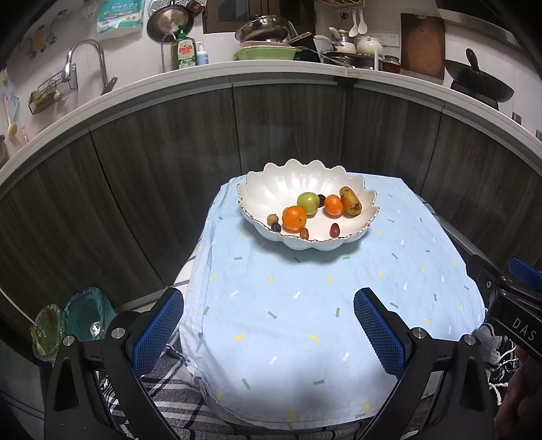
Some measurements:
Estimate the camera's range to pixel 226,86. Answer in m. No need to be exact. roughly 0.45 m
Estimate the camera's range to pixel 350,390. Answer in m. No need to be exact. roughly 0.19 m
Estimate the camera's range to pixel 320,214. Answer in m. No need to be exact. roughly 0.44 m
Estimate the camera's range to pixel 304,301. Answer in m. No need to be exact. roughly 0.30 m
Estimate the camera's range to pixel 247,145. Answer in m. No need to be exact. roughly 0.60 m
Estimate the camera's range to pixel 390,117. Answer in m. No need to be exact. roughly 0.52 m
